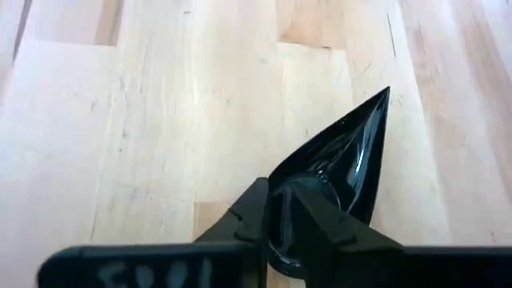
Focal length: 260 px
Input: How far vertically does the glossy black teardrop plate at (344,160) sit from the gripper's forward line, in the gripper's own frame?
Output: Up 1.2 centimetres.
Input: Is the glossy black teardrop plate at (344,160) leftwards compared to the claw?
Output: No.
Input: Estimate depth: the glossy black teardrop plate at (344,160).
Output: Approx. 11.2 centimetres.
